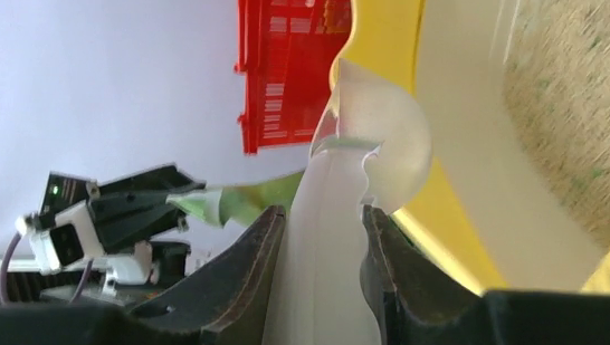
Of the surface at (x=115, y=36) and the surface at (x=399, y=114), the one farther from the camera is the surface at (x=115, y=36).
The distance from the camera to the surface at (x=11, y=57) is 96.3 centimetres.
Out of the surface at (x=542, y=29) and the surface at (x=476, y=281), the one further from the camera is the surface at (x=542, y=29).
